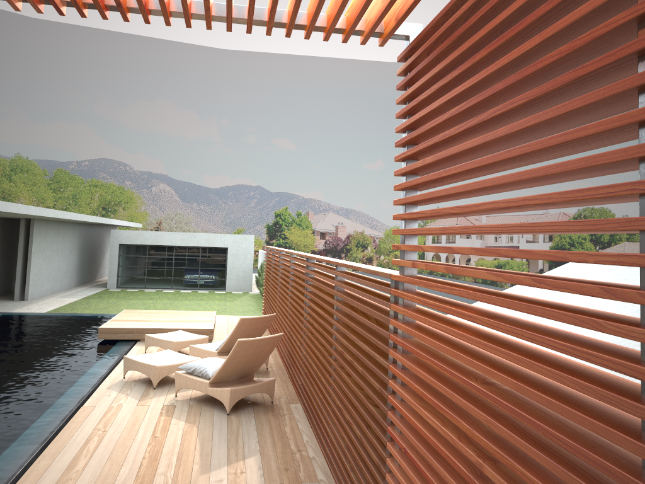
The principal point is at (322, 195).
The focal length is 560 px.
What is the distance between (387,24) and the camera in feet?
10.3

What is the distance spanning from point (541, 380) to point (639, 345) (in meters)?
8.75

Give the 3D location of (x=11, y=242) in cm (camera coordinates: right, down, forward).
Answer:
(-1237, 189, 2211)

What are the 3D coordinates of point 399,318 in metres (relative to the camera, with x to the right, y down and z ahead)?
(0.44, 0.70, 3.14)

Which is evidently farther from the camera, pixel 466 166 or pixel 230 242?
pixel 230 242

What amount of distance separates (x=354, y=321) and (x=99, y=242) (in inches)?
1159

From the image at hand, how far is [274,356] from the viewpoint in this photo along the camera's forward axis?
914 centimetres

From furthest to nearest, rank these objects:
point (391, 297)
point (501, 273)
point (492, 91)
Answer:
1. point (391, 297)
2. point (492, 91)
3. point (501, 273)

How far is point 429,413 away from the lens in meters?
2.57

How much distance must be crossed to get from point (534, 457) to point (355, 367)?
236 centimetres

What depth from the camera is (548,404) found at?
1618 millimetres

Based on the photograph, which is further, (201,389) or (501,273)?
(201,389)

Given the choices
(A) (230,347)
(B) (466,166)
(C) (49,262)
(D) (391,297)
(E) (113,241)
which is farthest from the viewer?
(E) (113,241)

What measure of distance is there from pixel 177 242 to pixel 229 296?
4.29m

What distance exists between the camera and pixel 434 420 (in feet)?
8.11

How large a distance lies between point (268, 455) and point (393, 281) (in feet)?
8.58

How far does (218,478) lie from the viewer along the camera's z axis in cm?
444

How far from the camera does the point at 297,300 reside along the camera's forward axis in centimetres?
727

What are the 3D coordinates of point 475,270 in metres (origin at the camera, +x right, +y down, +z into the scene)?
(0.59, 0.29, 2.14)

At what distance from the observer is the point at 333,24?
300cm

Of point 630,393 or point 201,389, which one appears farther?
point 201,389

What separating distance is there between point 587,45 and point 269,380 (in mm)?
5708

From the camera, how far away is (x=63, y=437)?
5.20m
